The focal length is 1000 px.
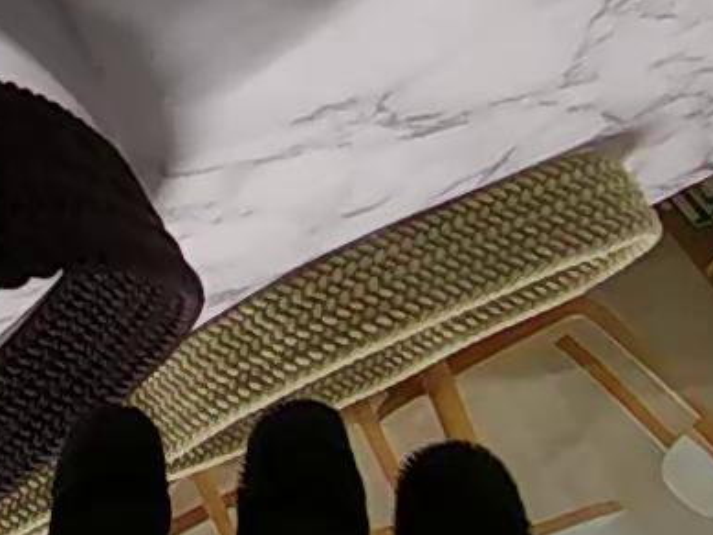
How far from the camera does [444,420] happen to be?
2.390 feet

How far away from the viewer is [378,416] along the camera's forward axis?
73.5cm

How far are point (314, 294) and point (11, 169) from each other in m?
0.212

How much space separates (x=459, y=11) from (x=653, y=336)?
567mm

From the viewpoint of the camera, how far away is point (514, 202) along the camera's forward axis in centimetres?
33.7

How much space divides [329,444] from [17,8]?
0.081 m

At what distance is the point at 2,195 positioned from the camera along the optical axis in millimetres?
111

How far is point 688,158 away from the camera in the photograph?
1.415ft

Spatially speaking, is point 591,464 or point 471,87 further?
point 591,464

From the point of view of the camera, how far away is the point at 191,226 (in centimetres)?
24.6

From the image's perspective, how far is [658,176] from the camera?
436 mm

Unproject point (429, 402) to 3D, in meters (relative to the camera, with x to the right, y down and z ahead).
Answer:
(0.045, 0.093, 0.737)

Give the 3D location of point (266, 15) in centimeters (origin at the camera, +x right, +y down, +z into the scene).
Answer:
(-1.6, -4.3, 17.2)

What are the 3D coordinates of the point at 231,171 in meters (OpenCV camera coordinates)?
(-0.028, -0.022, 0.227)

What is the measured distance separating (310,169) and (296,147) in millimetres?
17

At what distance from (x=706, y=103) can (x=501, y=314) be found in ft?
0.326

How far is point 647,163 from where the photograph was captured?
409 millimetres

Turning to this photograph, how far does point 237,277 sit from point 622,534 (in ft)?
1.547

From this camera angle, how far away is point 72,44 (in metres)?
0.149
